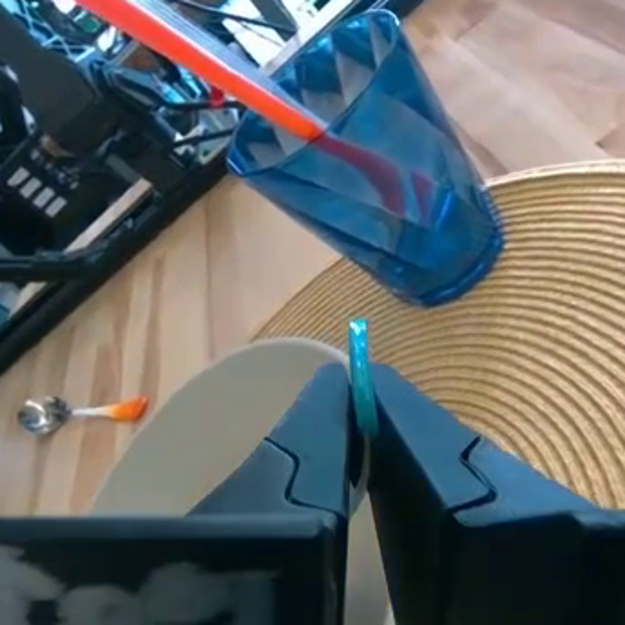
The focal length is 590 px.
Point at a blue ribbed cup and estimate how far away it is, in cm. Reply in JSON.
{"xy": [379, 183], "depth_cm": 22.7}
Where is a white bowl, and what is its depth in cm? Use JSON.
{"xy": [214, 419], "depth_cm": 26.8}
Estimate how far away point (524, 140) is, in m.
0.317
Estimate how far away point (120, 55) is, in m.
0.530
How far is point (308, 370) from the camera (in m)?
0.233
